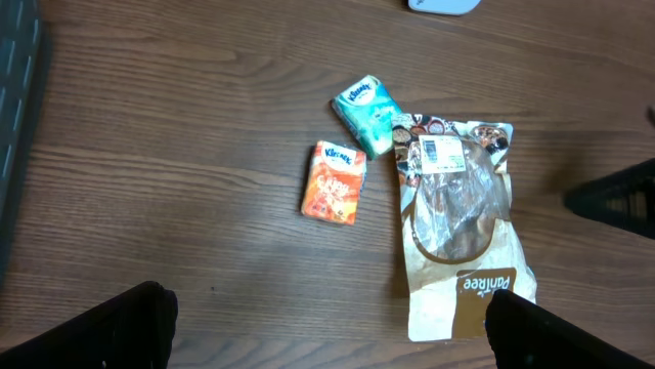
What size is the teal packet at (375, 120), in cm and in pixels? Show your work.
Actual size ~ 7.3 cm
Edge pixels: (351, 86), (392, 143)
Apparent size = sqrt((392 - 351)**2 + (143 - 86)**2) = 70 px
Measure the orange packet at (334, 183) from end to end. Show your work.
Actual size ~ 7.2 cm
Edge pixels: (326, 219), (343, 146)
Apparent size = sqrt((343 - 326)**2 + (219 - 146)**2) = 75 px
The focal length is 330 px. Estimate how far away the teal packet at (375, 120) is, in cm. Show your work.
Distance from the camera = focal length * actual size / apparent size = 330 * 7.3 / 70 = 34.4 cm
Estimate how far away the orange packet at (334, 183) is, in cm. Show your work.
Distance from the camera = focal length * actual size / apparent size = 330 * 7.2 / 75 = 31.7 cm
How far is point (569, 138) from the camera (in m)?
0.429
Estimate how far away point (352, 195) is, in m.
0.320
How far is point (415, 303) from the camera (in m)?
0.303
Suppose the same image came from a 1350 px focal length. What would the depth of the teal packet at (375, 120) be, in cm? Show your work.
Distance from the camera = focal length * actual size / apparent size = 1350 * 7.3 / 70 = 140.8 cm
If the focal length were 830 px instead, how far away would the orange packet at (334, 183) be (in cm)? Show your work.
Distance from the camera = focal length * actual size / apparent size = 830 * 7.2 / 75 = 79.7 cm
